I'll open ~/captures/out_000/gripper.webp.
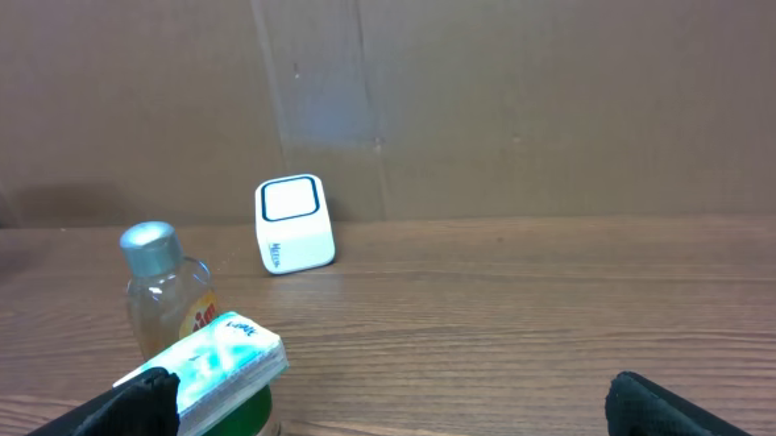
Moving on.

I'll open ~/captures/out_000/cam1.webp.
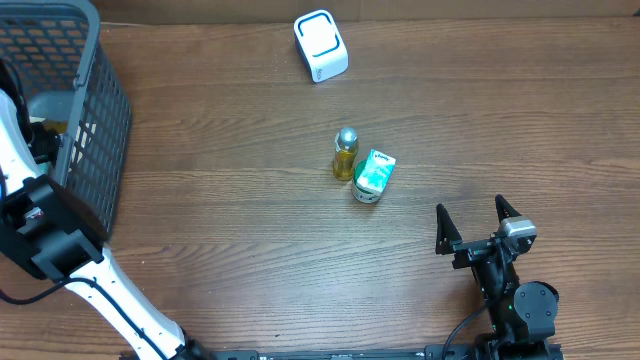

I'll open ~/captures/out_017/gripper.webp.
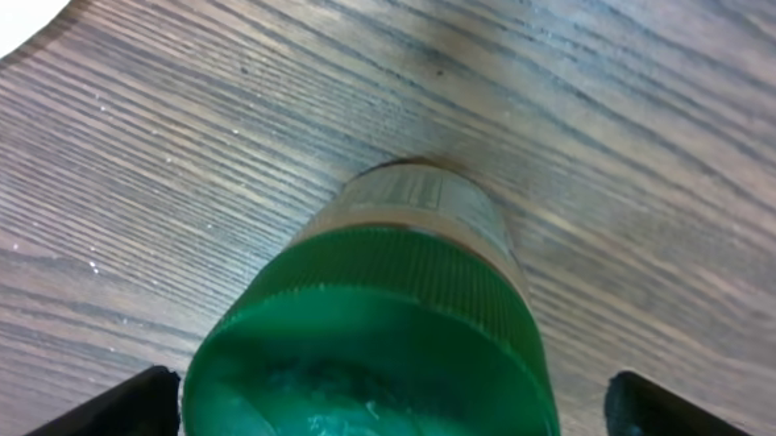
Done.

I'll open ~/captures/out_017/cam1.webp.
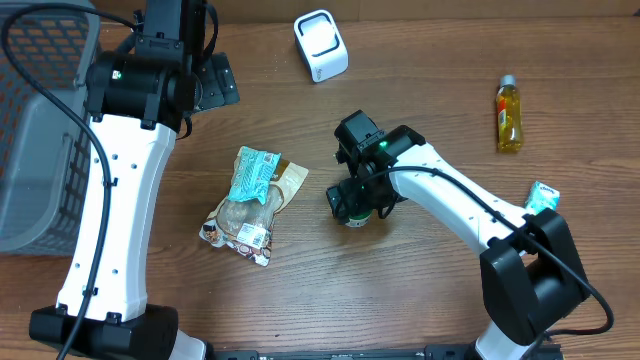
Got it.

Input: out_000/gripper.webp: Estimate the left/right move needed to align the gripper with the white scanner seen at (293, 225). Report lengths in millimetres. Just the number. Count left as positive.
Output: 137
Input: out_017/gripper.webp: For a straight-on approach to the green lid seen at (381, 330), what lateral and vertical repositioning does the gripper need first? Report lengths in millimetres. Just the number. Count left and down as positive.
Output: (3, -33)
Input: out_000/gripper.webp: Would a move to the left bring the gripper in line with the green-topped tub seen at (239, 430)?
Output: yes
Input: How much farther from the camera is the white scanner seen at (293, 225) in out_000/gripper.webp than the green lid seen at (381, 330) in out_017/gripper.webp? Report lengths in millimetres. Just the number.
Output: 459
